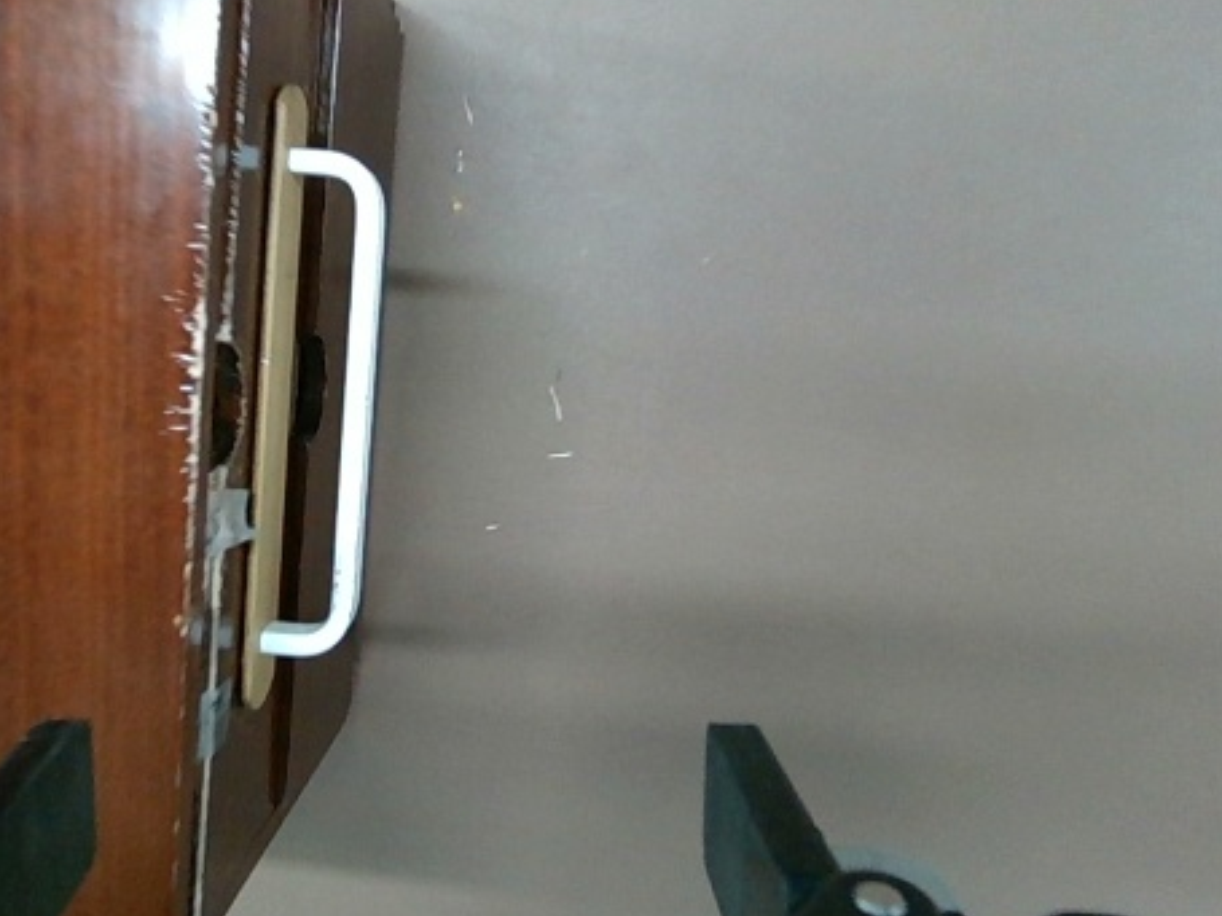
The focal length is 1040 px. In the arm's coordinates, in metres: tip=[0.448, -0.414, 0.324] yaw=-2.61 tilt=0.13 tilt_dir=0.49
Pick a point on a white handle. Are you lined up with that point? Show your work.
White handle: at (283, 637)
Going straight down, the gripper lands at: (534, 429)
Gap right in the image: about -0.073 m
Gap up in the image: about -0.043 m
Image right, in the arm's axes = (cos(yaw), sin(yaw)) = (cos(-2.61), sin(-2.61)) = (-0.862, -0.507)
Image up, in the arm's axes = (-sin(yaw), cos(yaw)) = (0.507, -0.862)
Move = gap right * image right + gap up * image up = -0.073 * (-0.862, -0.507) + (-0.043) * (0.507, -0.862) = (0.041, 0.074) m
New position = tip + move = (0.448, -0.414) + (0.041, 0.074) = (0.489, -0.340) m
Distance to move = sqrt(0.041^2 + 0.074^2) = 0.085 m
Lined up (within 0.02 m)? 0.085 >= 0.02, so no
